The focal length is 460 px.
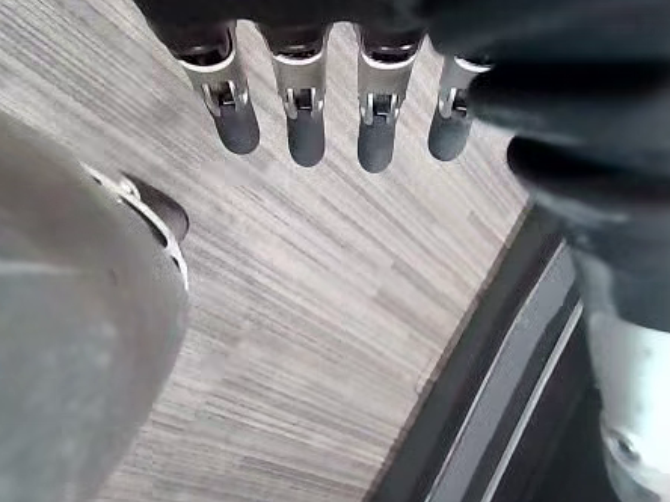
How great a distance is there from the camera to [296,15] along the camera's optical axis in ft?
0.27

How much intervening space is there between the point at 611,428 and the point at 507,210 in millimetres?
978

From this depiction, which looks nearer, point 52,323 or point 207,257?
point 52,323

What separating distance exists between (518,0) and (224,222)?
2.089 ft

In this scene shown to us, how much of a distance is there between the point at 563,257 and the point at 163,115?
0.79 m

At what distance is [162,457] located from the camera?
686 mm

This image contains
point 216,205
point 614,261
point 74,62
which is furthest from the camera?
point 216,205

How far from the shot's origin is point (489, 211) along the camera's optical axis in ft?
3.22

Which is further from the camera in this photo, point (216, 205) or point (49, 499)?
point (216, 205)

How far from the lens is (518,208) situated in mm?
1037

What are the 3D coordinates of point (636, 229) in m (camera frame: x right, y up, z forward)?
(0.042, 0.003, 0.063)

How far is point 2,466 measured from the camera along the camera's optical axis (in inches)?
4.34

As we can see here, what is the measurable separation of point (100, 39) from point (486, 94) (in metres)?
0.59

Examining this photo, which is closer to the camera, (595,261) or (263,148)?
(595,261)

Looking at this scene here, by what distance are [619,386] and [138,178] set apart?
0.60 meters

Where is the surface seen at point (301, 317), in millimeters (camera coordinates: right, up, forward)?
(-56, -112, 771)

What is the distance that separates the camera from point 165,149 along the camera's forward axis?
604mm

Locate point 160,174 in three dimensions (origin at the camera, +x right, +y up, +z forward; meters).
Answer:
(-0.221, 0.097, 0.606)

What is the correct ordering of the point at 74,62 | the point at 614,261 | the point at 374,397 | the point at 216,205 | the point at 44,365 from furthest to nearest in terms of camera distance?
the point at 374,397, the point at 216,205, the point at 74,62, the point at 44,365, the point at 614,261

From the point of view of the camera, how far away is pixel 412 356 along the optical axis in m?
0.94

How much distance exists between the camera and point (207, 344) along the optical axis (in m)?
0.69

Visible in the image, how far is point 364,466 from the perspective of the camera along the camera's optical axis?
923 millimetres

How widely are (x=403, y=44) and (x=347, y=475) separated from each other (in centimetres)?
93.0
